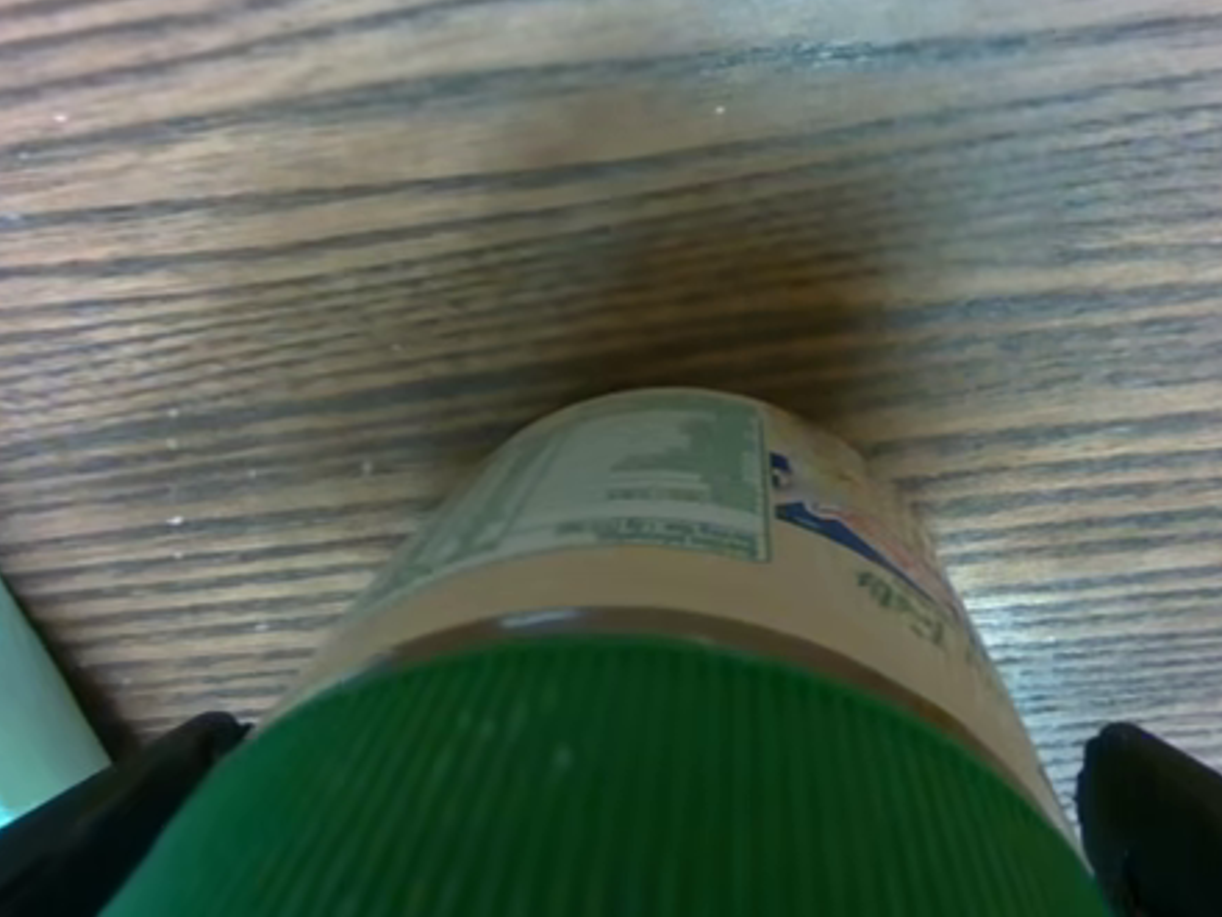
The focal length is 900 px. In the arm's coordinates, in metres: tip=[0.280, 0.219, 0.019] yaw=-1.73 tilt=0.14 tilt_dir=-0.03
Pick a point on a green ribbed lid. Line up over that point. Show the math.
Green ribbed lid: pixel (631, 787)
Going straight down, the gripper lands at: (692, 638)
Offset right in the picture ≈ -0.002 m
Offset up in the picture ≈ 0.026 m (measured in the arm's xy plane; from this camera angle, the point appears below the landing spot)
Picture right, in the arm's axes = (cos(yaw), sin(yaw)) = (cos(-1.73), sin(-1.73)) = (-0.159, -0.987)
Picture up, in the arm's axes = (-sin(yaw), cos(yaw)) = (0.987, -0.159)
Move = offset right × picture right + offset up × picture up = -0.002 × (-0.159, -0.987) + 0.026 × (0.987, -0.159) = (0.026, -0.002) m
New position = tip + move = (0.280, 0.219) + (0.026, -0.002) = (0.306, 0.217) m
Distance to move = √(0.026² + (-0.002)²) = 0.026 m
Lined up before moving (within 0.02 m)? 0.026 ≥ 0.02, so no
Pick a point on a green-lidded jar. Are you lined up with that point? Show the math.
Green-lidded jar: pixel (645, 726)
Going straight down, the gripper lands at: (692, 638)
Offset right in the picture ≈ -0.002 m
Offset up in the picture ≈ 0.028 m (measured in the arm's xy plane; from this camera angle, the point appears below the landing spot)
Picture right, in the arm's axes = (cos(yaw), sin(yaw)) = (cos(-1.73), sin(-1.73)) = (-0.159, -0.987)
Picture up, in the arm's axes = (-sin(yaw), cos(yaw)) = (0.987, -0.159)
Move = offset right × picture right + offset up × picture up = -0.002 × (-0.159, -0.987) + 0.028 × (0.987, -0.159) = (0.028, -0.002) m
New position = tip + move = (0.280, 0.219) + (0.028, -0.002) = (0.308, 0.217) m
Distance to move = √(0.028² + (-0.002)²) = 0.028 m
Lined up (within 0.02 m)? 0.028 ≥ 0.02, so no
